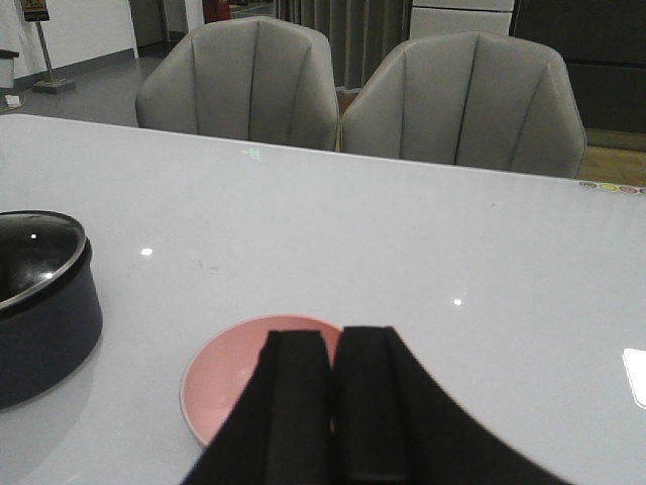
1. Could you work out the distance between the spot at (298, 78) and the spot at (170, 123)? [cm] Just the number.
32.6
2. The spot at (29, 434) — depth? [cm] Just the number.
37.3
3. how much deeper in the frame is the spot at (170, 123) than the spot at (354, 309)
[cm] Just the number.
68.2
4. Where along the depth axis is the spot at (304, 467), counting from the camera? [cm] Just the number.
7.2
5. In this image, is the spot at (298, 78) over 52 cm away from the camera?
Yes
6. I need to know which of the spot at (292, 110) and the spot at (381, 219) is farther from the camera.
spot at (292, 110)
